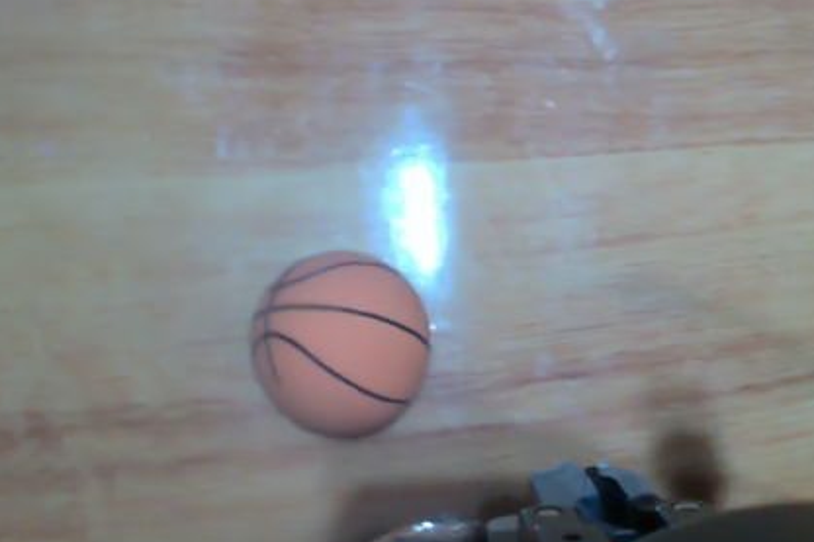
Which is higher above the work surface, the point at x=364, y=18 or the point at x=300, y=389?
point at x=300, y=389
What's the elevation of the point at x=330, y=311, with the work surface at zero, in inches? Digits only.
2.2
